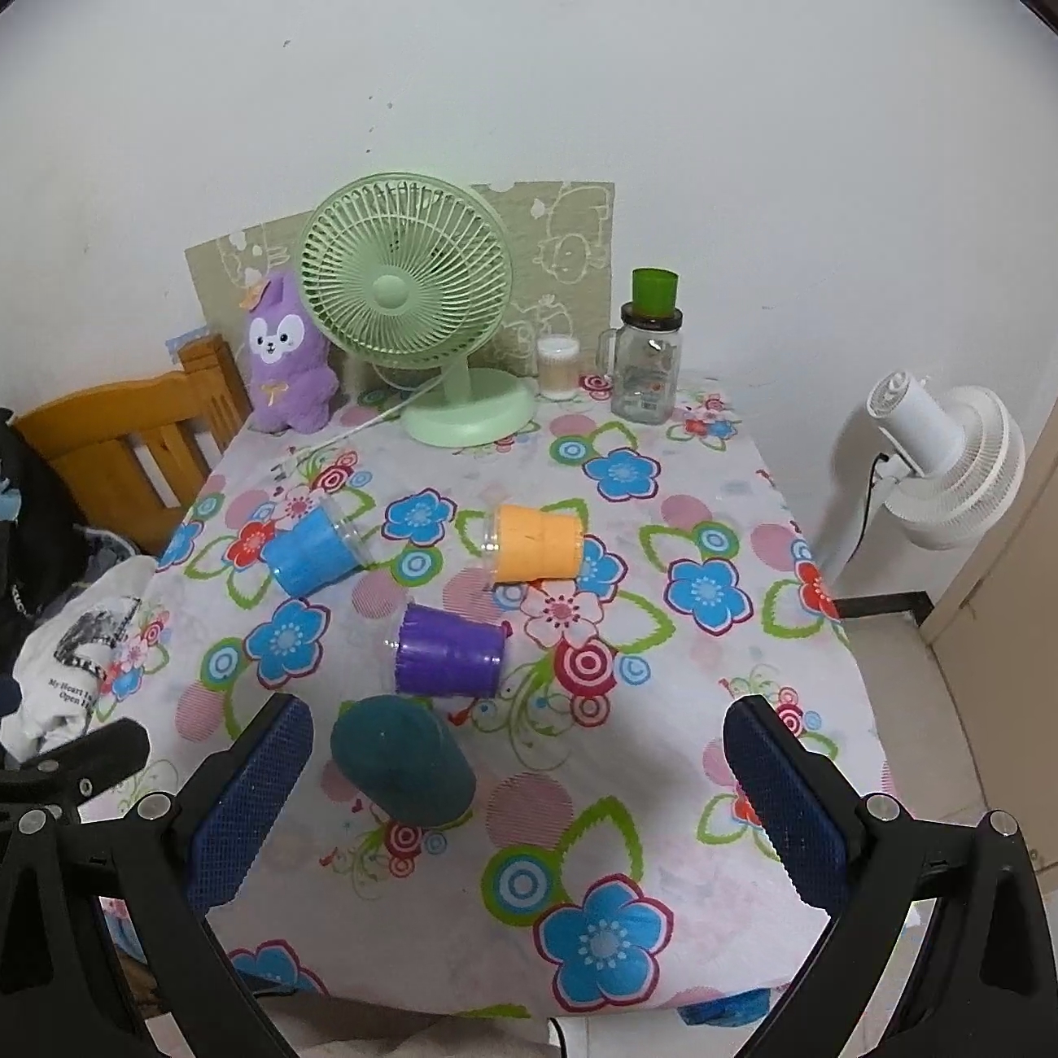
To place the white floor fan at pixel x=938, y=479 at the orange cup at pixel x=527, y=545, the robot would have to move it horizontally to the left in the image.
In the camera's frame, moving the white floor fan at pixel x=938, y=479 to where the blue cup at pixel x=319, y=553 is takes 801 mm to the left, 112 mm down and 137 mm back.
Vertical direction of the blue cup at pixel x=319, y=553 from the green desk fan at pixel x=405, y=262 in the frame: down
Left/right direction to push the white floor fan at pixel x=938, y=479 to the green desk fan at pixel x=405, y=262: left.
The way the green desk fan at pixel x=405, y=262 must go, vertically in the frame, to land at the orange cup at pixel x=527, y=545 is down.
